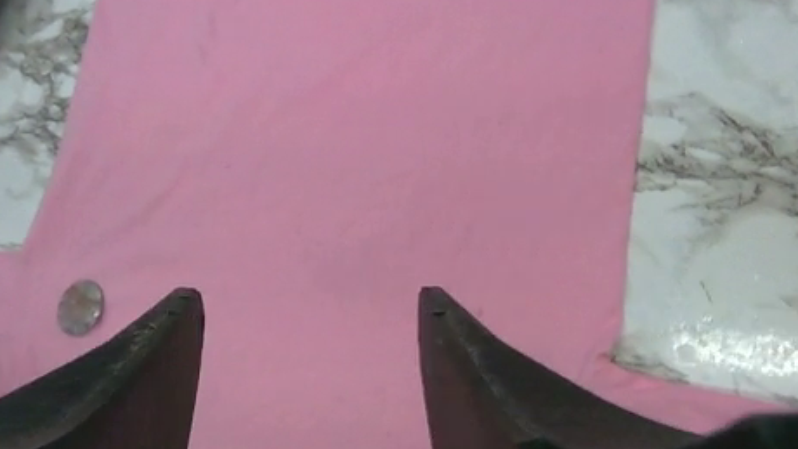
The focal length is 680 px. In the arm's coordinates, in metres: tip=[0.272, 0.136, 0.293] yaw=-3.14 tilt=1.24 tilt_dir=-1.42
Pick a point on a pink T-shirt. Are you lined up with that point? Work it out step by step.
Pink T-shirt: at (363, 70)
Going straight down, the gripper lands at: (516, 392)
Gap right in the picture ≈ -0.085 m
Gap up in the picture ≈ 0.228 m
Picture right, in the arm's axes = (cos(yaw), sin(yaw)) = (cos(-3.14), sin(-3.14)) = (-1.000, -0.002)
Picture up, in the arm's axes = (-sin(yaw), cos(yaw)) = (0.002, -1.000)
Move = gap right × picture right + gap up × picture up = -0.085 × (-1.000, -0.002) + 0.228 × (0.002, -1.000) = (0.085, -0.228) m
Target = tip + move = (0.272, 0.136) + (0.085, -0.228) = (0.357, -0.092) m
Length of the move = √(0.085² + (-0.228)²) = 0.243 m
Lined up (within 0.02 m)? 0.243 ≥ 0.02, so no
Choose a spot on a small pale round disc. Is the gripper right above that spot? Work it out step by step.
Small pale round disc: at (82, 300)
Going straight down, the gripper lands at: (516, 392)
Gap right in the picture ≈ -0.326 m
Gap up in the picture ≈ 0.083 m
Picture right, in the arm's axes = (cos(yaw), sin(yaw)) = (cos(-3.14), sin(-3.14)) = (-1.000, -0.002)
Picture up, in the arm's axes = (-sin(yaw), cos(yaw)) = (0.002, -1.000)
Move = gap right × picture right + gap up × picture up = -0.326 × (-1.000, -0.002) + 0.083 × (0.002, -1.000) = (0.326, -0.082) m
Target = tip + move = (0.272, 0.136) + (0.326, -0.082) = (0.598, 0.054) m
Length of the move = √(0.326² + (-0.082)²) = 0.336 m
Lined up (within 0.02 m)? 0.336 ≥ 0.02, so no
